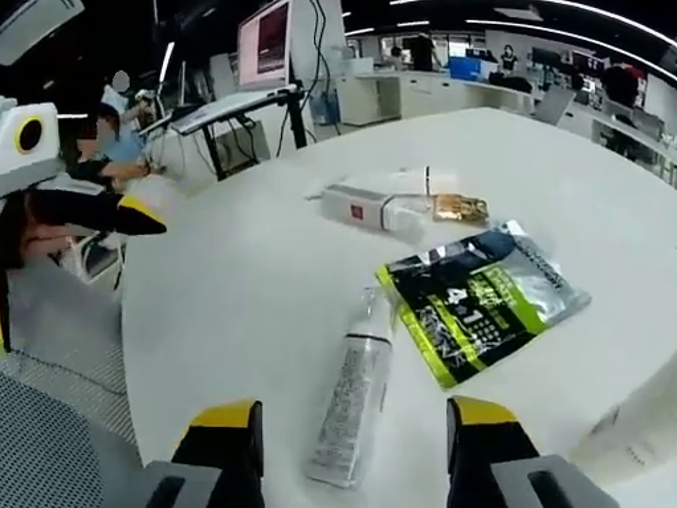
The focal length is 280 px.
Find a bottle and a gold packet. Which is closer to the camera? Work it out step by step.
Bottle: pixel (341, 454), depth: about 10.9 cm
Gold packet: pixel (451, 206), depth: about 30.0 cm
Comparison: 10.9 < 30.0
Closer: bottle
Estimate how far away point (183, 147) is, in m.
1.335
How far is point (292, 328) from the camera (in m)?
0.204
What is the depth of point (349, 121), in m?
3.266
